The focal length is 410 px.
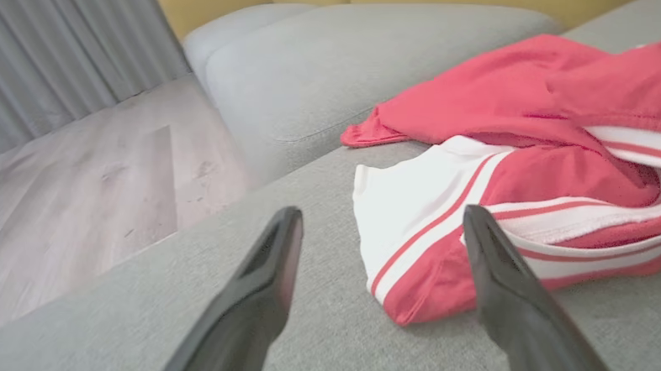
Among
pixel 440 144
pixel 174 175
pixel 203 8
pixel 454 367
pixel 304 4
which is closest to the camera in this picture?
pixel 454 367

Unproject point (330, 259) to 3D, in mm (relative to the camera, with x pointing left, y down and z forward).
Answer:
(-1, 44, 245)

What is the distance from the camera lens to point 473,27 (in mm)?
660

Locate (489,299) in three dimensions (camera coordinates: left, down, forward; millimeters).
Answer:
(-32, 23, 79)

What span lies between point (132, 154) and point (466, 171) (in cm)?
199.4

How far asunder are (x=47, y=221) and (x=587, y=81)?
6.042 ft

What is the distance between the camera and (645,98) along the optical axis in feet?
0.549

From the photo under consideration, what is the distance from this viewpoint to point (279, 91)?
2.316 ft

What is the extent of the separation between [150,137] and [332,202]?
201.5 centimetres

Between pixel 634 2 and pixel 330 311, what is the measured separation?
55.0cm

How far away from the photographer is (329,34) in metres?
0.906

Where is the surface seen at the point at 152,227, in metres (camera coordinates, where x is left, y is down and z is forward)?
(0.512, 0.121, 1.258)

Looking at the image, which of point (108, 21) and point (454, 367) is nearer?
point (454, 367)

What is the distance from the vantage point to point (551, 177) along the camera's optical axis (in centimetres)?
18.6

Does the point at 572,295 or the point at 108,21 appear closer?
the point at 572,295

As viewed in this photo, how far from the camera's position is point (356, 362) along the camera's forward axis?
0.181m

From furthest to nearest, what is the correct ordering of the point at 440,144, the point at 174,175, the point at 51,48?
the point at 51,48, the point at 174,175, the point at 440,144

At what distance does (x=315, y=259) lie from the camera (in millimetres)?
250

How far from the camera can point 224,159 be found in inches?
59.76

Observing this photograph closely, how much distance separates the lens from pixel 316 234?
274mm

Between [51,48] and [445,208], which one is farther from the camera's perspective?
[51,48]

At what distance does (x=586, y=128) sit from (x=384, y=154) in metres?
0.171

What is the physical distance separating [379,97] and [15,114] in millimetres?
3362
